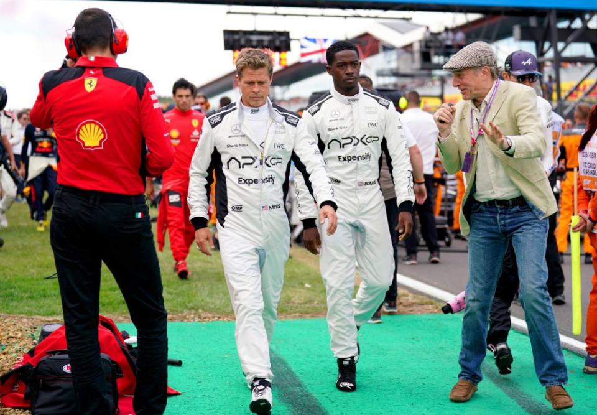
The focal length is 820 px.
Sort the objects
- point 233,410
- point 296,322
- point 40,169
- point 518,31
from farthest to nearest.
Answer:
point 518,31 → point 40,169 → point 296,322 → point 233,410

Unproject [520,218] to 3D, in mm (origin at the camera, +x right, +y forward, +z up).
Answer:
(1340, 4918, -64)

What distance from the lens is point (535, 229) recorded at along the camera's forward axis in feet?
16.0

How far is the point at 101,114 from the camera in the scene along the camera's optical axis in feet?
12.9

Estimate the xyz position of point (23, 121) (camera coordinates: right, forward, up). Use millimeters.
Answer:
(-6628, 19703, 2087)

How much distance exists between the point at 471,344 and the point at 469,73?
1687 millimetres

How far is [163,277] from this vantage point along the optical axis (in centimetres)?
980

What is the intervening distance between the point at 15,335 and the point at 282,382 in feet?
7.20

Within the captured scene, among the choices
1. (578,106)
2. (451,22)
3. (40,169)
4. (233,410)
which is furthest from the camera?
(451,22)

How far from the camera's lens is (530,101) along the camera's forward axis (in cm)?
490

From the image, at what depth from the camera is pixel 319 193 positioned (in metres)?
4.99

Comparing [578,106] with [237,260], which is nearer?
[237,260]

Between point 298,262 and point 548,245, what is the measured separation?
4.20 metres

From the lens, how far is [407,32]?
32562 mm

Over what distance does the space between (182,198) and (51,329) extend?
15.0 feet

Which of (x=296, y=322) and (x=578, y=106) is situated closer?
(x=296, y=322)

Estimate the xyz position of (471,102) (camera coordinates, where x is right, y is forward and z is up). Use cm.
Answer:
(109, 516, 66)

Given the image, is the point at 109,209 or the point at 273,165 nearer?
the point at 109,209

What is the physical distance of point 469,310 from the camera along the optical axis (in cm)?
512

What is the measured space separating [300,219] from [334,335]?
864 mm

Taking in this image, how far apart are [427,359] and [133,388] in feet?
7.74

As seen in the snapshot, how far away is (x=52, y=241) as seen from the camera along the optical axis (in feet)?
13.5

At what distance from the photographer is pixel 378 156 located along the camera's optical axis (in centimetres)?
577
